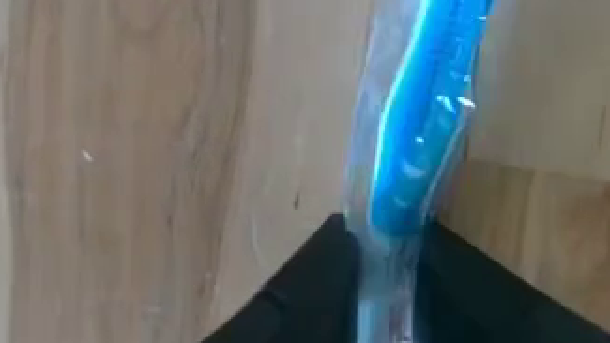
Question: How distant is the blue toothbrush seen at <443, 68> from pixel <181, 12>? No need to be exact.
Answer: In the real scene, pixel <181, 12> and the blue toothbrush seen at <443, 68> are separated by 43 mm, point to point.

Question: Pixel <357, 208> and pixel <198, 2>: distance? No need to be exact.
Answer: Going straight from pixel <357, 208> to pixel <198, 2> covers 42 mm.

Question: Is it pixel <475, 173> or pixel <291, 338> that's farther from the camera?
Answer: Given pixel <475, 173> and pixel <291, 338>, the farther one from the lens is pixel <475, 173>.

